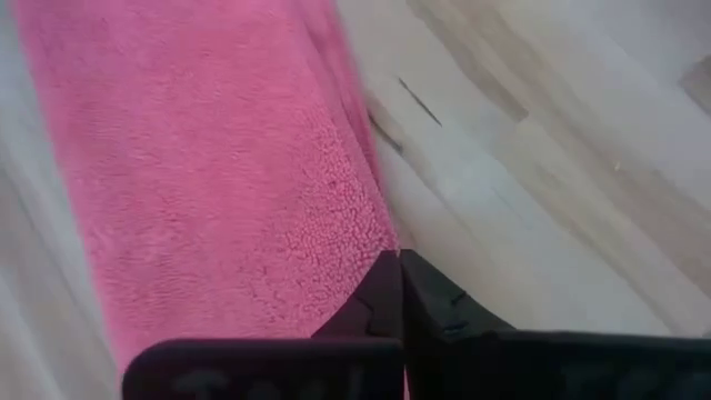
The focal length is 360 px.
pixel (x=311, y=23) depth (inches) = 6.9
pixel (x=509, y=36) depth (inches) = 6.1
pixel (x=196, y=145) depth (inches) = 7.0
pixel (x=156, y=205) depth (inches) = 7.1
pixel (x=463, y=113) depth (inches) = 6.1
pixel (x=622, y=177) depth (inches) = 5.5
